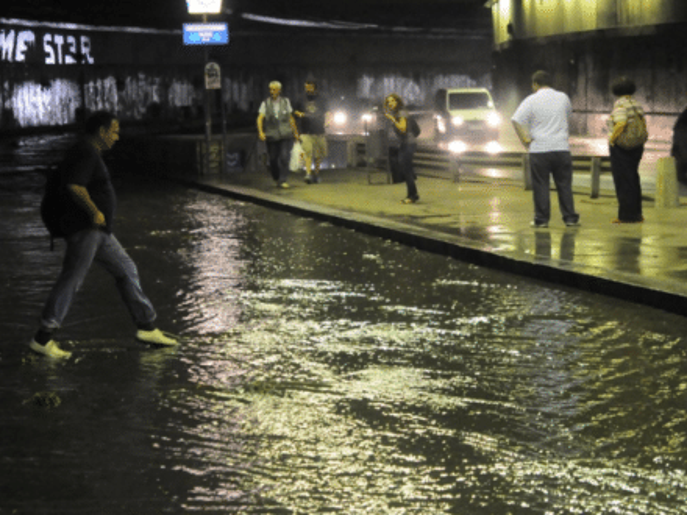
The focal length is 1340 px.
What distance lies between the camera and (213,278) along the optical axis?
1155 cm

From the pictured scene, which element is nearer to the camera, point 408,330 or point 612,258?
point 408,330

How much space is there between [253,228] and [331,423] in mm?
9698

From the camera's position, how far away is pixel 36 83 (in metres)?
48.0

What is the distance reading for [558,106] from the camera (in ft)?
45.7

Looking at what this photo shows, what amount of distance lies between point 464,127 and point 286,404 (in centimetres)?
2614

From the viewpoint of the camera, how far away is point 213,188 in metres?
21.7

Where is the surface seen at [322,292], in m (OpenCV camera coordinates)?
(-0.17, 0.28, 10.60)

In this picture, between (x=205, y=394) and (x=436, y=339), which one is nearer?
(x=205, y=394)

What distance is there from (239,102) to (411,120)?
40025 millimetres

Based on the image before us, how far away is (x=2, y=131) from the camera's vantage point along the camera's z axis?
45.1 metres

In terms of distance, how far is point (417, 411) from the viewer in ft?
21.5

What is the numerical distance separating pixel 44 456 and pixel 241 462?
2.88 feet

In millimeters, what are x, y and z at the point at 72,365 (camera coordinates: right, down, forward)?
(-1582, 634, 7800)

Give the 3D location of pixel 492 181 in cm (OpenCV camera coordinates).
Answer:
(232, -118, 2081)

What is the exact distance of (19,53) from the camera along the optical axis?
153 feet

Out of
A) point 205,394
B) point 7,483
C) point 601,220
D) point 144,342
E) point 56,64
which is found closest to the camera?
point 7,483

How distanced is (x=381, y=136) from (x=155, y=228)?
8.15m

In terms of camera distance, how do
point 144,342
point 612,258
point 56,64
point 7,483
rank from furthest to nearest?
point 56,64
point 612,258
point 144,342
point 7,483

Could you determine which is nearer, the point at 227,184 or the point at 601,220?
the point at 601,220

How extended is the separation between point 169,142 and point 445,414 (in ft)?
67.9

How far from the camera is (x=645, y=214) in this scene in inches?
598

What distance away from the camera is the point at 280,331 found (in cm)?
885
